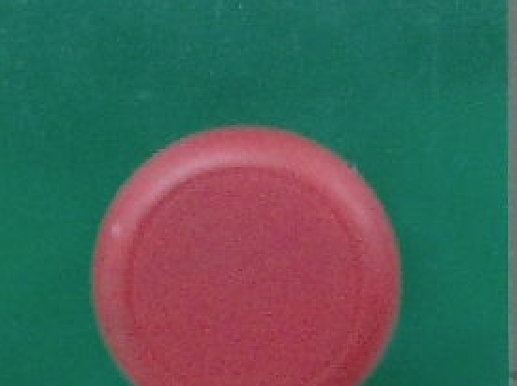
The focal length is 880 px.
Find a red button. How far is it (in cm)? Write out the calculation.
Pixel: (247, 269)
Edge pixels: (93, 279), (398, 279)
Span in pixels = 398 - 93 = 305 px
True span ≈ 5.8 cm
Distance from the camera = focal length * true span / span in pixels = 880 * 5.8 / 305 = 16.7 cm
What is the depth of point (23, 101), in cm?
17.4
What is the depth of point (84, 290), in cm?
18.0
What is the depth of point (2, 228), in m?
0.18
